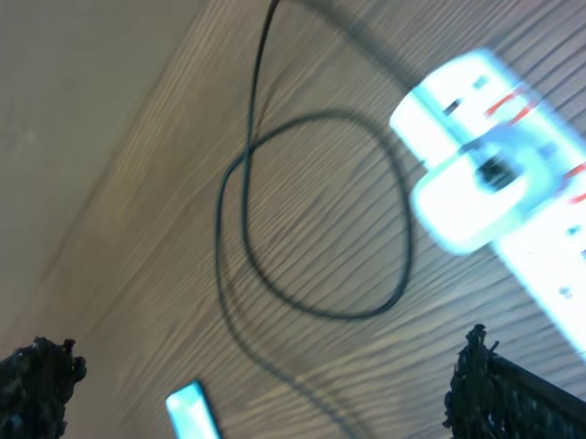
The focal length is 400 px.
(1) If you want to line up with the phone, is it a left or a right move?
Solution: Left.
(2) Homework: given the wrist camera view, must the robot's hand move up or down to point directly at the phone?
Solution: Down.
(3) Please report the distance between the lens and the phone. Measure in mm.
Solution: 456 millimeters.
